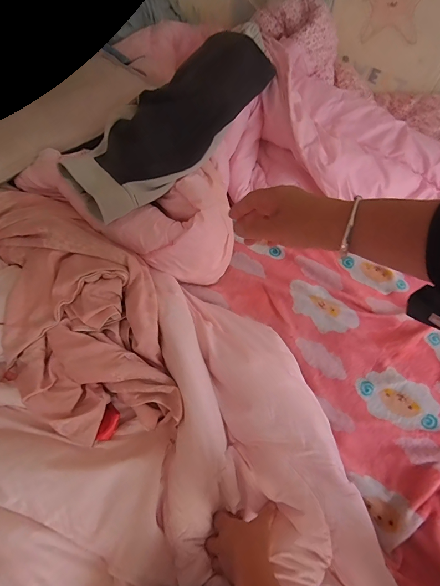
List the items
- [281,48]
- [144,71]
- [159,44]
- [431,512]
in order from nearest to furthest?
[431,512], [281,48], [144,71], [159,44]

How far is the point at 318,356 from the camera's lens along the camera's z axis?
661 mm

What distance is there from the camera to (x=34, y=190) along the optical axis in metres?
0.728

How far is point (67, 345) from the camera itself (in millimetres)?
577

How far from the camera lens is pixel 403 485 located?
1.818 ft

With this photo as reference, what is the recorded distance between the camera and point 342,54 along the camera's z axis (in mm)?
890

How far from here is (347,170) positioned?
2.106 feet

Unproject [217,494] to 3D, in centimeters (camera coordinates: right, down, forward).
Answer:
(-0.4, 31.8, 51.5)

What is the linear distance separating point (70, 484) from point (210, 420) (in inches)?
9.73

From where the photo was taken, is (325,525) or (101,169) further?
(101,169)

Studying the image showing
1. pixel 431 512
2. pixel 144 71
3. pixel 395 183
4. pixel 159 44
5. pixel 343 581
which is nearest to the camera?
pixel 343 581

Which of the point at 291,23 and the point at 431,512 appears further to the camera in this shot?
the point at 291,23

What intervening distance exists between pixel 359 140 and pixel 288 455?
640 millimetres

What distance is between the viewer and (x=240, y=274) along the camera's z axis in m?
0.736

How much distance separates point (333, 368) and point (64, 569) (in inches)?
22.02

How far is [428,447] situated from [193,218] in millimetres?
578

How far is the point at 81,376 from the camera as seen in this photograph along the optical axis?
572 mm

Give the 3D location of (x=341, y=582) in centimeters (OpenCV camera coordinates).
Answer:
(16.9, 40.6, 45.7)

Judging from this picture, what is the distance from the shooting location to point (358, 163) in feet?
2.108

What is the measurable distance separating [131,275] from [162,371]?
18.0cm

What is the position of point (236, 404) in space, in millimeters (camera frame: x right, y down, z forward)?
(29, 189, 555)

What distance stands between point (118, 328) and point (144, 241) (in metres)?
0.165

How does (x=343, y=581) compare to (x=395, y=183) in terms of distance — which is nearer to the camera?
(x=343, y=581)
